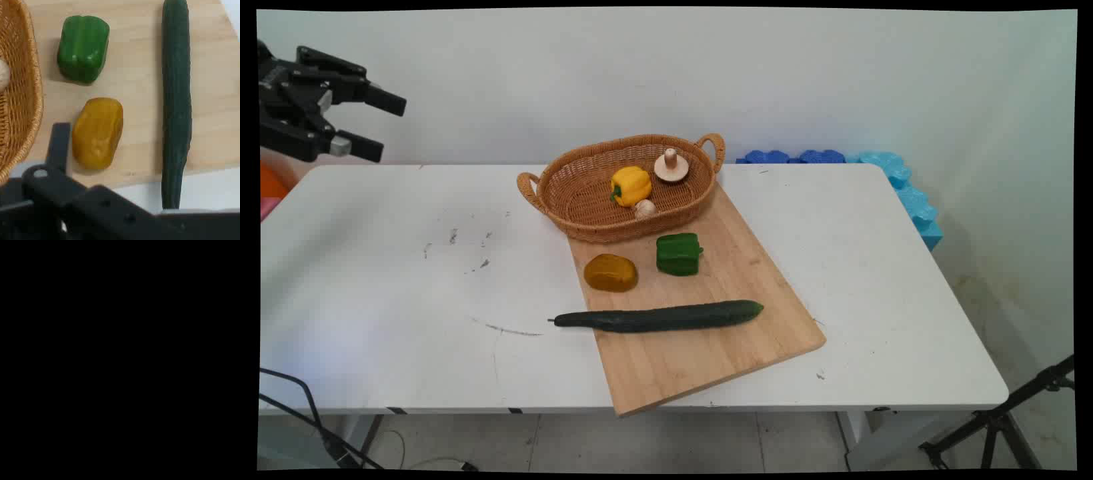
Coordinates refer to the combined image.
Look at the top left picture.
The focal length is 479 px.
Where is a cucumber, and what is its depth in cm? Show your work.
Location: (176, 96)
Endpoints: (163, 99), (191, 99)
Apparent size = 191 - 163 = 28 px
Real size ≈ 3.5 cm
Distance = focal length * real size / apparent size = 479 * 3.5 / 28 = 59.9 cm
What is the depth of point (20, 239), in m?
0.134
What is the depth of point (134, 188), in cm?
56.6
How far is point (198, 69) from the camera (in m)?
0.671
